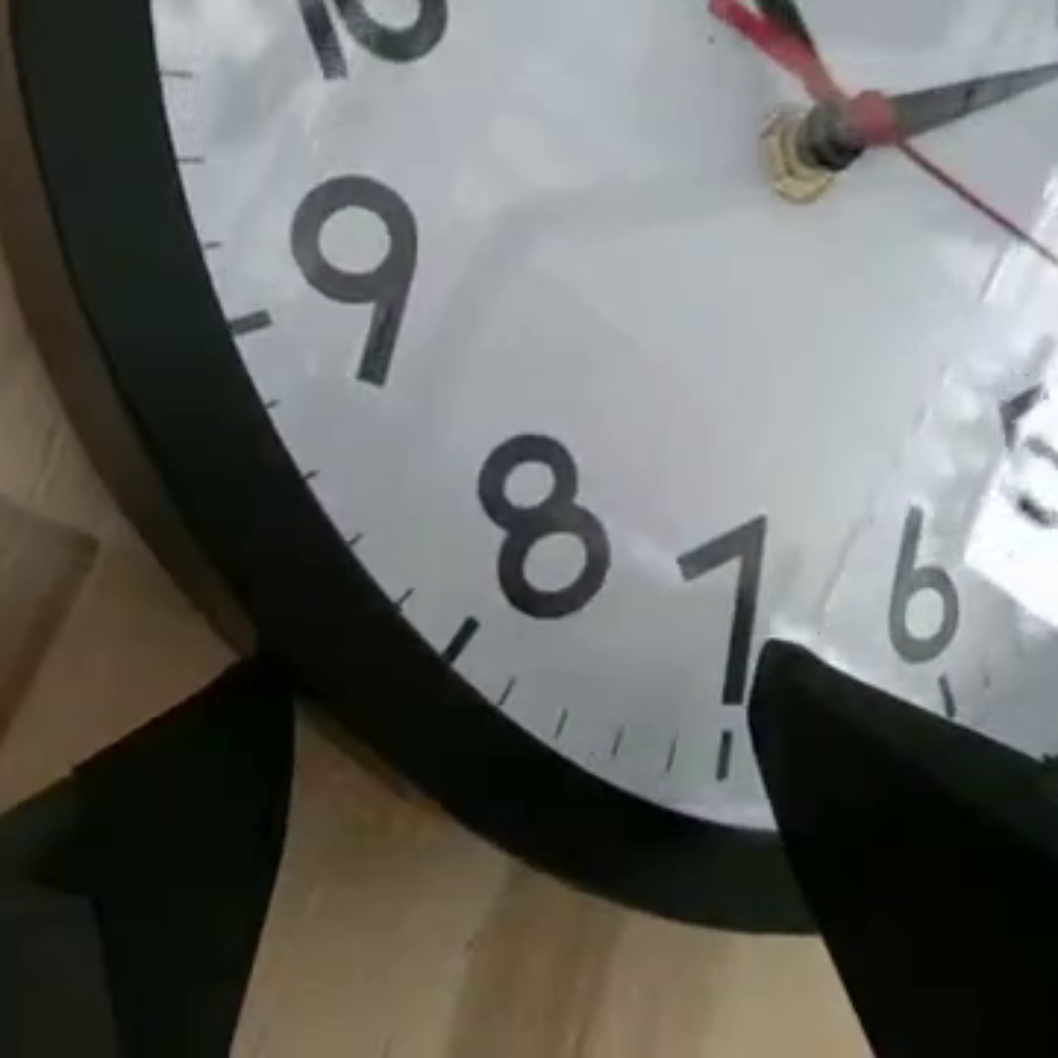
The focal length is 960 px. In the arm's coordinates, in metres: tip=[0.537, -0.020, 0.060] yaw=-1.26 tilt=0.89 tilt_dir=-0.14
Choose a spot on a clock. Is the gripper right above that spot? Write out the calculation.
Clock: at (633, 336)
Where the gripper would land: (524, 709)
Error right in the picture ≈ 0.017 m
Error up in the picture ≈ 0.056 m
Picture right, in the arm's axes = (cos(yaw), sin(yaw)) = (cos(-1.26), sin(-1.26)) = (0.306, -0.952)
Picture up, in the arm's axes = (-sin(yaw), cos(yaw)) = (0.952, 0.306)
Move = error right × picture right + error up × picture up = 0.017 × (0.306, -0.952) + 0.056 × (0.952, 0.306) = (0.059, 0.001) m
Goal = tip + move = (0.537, -0.020) + (0.059, 0.001) = (0.596, -0.019) m
Length of the move = √(0.059² + 0.001²) = 0.059 m
Lined up (within 0.02 m)? 0.059 ≥ 0.02, so no
